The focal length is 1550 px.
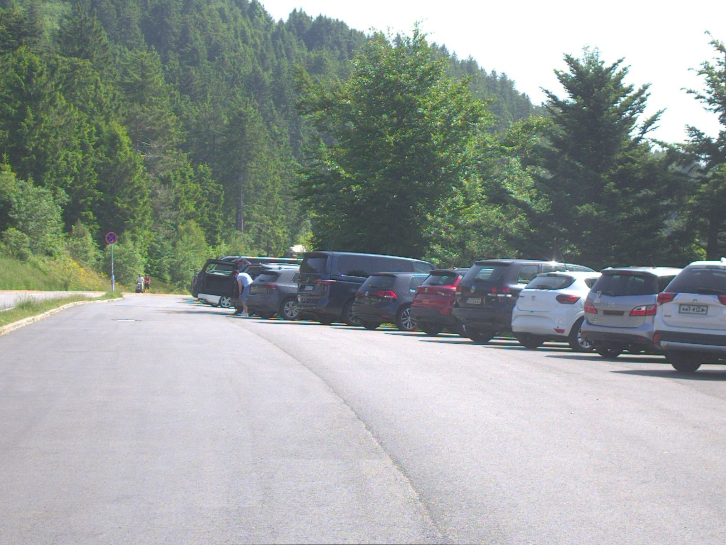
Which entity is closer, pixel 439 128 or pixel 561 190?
pixel 561 190

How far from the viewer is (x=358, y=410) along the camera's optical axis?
15.1m

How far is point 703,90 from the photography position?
1712 inches

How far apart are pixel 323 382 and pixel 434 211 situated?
3226 cm

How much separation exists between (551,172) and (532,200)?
4.86 m

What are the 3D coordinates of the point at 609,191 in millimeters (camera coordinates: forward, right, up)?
(42899, 6801, 2220)

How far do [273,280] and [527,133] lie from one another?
1215cm

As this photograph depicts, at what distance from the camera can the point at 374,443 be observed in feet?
40.6

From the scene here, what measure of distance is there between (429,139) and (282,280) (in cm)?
1043

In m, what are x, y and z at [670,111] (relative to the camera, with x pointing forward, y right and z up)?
(43.24, 8.55, 4.45)

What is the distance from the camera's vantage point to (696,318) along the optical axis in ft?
73.1

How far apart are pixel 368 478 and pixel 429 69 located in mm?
40941

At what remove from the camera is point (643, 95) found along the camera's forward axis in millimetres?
42751

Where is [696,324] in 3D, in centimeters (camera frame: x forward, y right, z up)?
(2223, 476, -74)

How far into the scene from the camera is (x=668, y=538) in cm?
852

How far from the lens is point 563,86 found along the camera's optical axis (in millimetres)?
43755

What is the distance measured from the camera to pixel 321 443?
40.5ft

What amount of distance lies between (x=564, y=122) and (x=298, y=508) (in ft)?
140

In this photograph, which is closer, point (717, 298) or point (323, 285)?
point (717, 298)

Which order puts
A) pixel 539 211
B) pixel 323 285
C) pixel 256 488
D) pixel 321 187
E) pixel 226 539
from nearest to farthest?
pixel 226 539 < pixel 256 488 < pixel 323 285 < pixel 539 211 < pixel 321 187

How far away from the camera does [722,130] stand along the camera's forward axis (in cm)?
4210

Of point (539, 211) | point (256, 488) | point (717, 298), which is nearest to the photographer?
point (256, 488)
